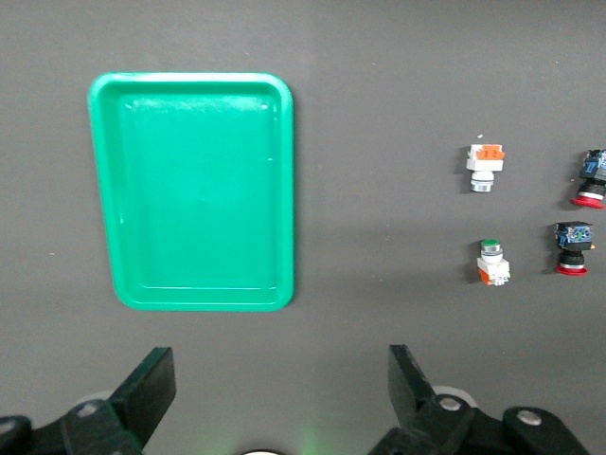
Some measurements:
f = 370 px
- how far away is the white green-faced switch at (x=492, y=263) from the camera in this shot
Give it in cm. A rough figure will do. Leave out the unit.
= 52
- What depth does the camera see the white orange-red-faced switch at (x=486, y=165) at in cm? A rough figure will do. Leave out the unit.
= 49
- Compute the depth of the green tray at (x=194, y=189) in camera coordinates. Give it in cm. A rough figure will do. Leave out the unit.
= 53
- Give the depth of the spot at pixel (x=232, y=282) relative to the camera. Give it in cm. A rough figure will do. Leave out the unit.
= 56
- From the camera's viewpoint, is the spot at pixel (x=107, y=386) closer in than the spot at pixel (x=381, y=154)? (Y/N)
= N
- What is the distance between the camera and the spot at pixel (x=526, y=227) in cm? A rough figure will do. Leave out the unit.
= 54
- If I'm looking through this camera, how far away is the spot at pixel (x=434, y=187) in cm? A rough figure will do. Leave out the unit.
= 53
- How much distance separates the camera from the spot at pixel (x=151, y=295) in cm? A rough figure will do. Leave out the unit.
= 56
